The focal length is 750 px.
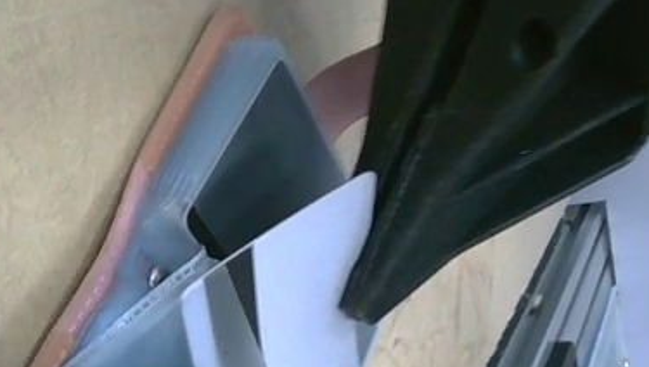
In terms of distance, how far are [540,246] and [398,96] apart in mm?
336

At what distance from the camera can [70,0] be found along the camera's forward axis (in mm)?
151

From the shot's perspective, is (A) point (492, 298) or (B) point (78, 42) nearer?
(B) point (78, 42)

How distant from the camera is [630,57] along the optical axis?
6.44 inches

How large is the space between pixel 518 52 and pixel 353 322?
0.272 feet

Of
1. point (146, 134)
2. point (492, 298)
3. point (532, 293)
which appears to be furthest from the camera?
point (532, 293)

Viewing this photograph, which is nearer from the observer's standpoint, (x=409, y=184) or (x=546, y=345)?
(x=409, y=184)

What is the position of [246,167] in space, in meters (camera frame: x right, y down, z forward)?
(-0.018, -0.003, 0.172)

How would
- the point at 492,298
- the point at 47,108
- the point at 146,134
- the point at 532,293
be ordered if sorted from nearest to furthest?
the point at 47,108 → the point at 146,134 → the point at 492,298 → the point at 532,293

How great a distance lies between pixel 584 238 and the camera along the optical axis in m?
0.587

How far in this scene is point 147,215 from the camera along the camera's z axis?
154 mm

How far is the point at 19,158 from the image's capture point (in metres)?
0.133

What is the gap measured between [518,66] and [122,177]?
8.1cm

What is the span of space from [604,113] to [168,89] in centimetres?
9.6

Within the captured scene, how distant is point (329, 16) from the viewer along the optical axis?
0.254 m

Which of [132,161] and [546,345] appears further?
[546,345]

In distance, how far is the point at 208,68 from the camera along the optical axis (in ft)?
0.612

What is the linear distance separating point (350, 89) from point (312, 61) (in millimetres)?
29

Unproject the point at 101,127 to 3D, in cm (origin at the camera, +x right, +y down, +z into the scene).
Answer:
(-4.7, -1.2, 15.4)

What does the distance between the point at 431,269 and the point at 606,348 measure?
46.3 cm

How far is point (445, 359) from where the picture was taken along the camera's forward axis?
316 millimetres

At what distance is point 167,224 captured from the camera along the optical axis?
0.152m

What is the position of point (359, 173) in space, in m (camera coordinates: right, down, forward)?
(0.007, -0.002, 0.175)
